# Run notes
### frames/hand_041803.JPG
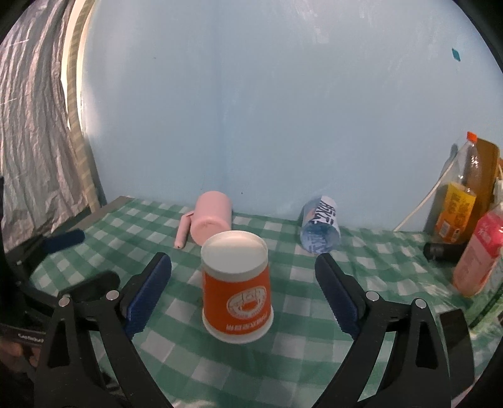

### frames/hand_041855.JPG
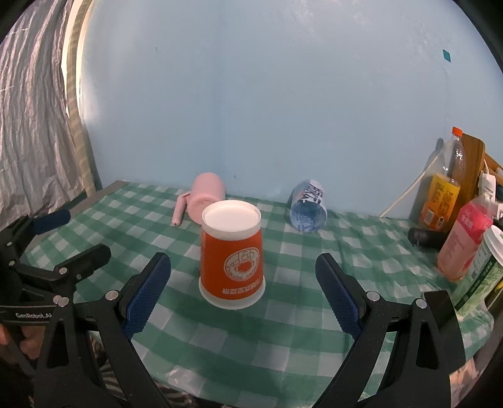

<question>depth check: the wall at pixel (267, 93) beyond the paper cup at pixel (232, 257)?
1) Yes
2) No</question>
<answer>1) Yes</answer>
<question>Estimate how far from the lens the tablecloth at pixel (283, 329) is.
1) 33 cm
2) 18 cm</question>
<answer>2) 18 cm</answer>
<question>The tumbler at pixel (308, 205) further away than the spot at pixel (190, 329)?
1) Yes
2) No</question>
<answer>1) Yes</answer>
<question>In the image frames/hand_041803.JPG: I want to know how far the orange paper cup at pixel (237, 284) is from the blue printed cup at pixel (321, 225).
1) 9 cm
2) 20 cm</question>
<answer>2) 20 cm</answer>
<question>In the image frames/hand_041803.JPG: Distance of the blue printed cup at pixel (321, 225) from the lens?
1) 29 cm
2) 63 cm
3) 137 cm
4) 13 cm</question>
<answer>1) 29 cm</answer>
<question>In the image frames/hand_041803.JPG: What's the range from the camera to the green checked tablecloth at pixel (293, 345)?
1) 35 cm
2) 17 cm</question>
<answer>2) 17 cm</answer>
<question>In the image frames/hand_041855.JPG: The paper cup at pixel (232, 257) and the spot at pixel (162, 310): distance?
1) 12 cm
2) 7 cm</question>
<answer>1) 12 cm</answer>
